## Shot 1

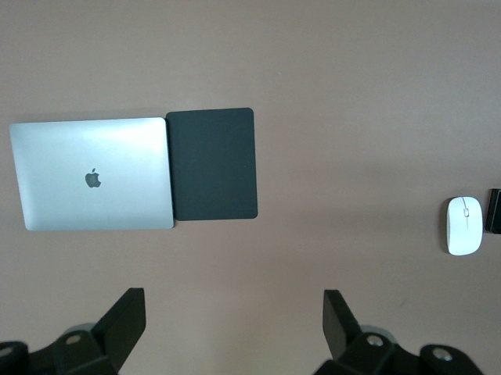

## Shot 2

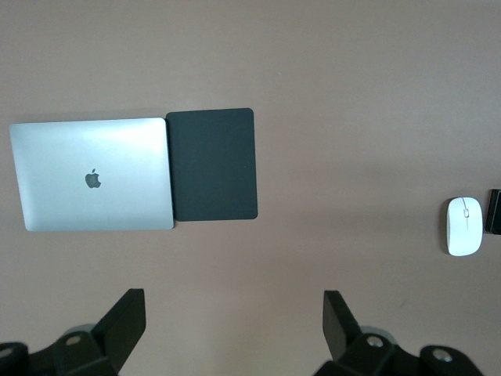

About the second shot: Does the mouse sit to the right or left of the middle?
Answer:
Right
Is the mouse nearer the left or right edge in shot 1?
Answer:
Right
